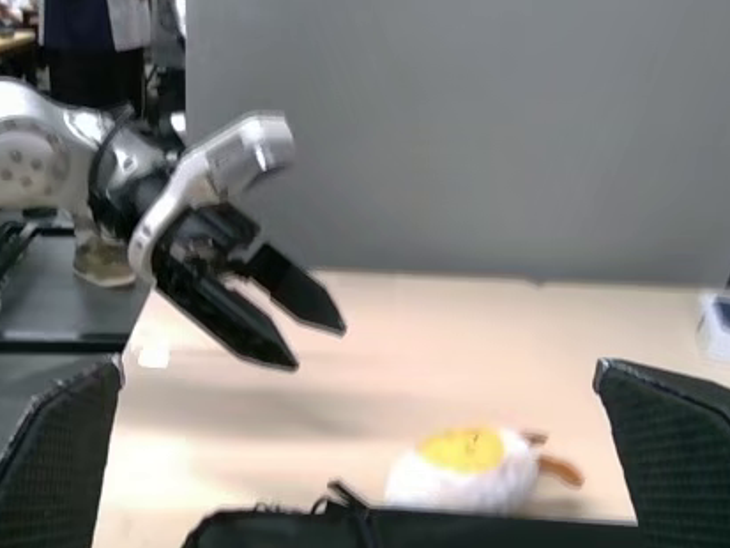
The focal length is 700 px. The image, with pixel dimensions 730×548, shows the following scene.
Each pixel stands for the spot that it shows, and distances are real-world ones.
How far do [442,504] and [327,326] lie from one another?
0.423 ft

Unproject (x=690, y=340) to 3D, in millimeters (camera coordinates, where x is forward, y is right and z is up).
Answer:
(647, 290, -60)

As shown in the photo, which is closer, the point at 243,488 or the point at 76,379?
the point at 76,379

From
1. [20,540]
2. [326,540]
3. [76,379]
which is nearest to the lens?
[20,540]

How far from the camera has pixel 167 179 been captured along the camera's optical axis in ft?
1.27

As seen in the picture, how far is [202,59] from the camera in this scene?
0.70m

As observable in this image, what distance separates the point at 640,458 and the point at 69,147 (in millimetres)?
362

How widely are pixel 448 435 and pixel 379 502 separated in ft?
0.18

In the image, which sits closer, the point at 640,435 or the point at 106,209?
the point at 640,435

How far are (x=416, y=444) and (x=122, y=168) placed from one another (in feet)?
0.80

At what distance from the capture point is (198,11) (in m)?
0.69

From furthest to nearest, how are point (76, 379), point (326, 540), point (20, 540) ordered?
point (326, 540) → point (76, 379) → point (20, 540)

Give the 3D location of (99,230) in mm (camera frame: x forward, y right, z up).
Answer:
(402, -157, 26)

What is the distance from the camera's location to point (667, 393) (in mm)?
89

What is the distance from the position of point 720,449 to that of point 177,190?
333mm

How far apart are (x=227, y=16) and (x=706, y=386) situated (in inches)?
26.81

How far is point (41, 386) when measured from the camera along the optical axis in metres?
0.08

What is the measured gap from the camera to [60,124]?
379mm

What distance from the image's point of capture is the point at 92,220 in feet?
1.33

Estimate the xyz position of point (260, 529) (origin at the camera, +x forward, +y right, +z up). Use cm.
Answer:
(31.5, -4.9, -12.0)

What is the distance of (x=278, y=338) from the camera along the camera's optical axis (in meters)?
0.36

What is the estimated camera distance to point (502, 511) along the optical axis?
1.242ft

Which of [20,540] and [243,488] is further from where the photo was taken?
[243,488]
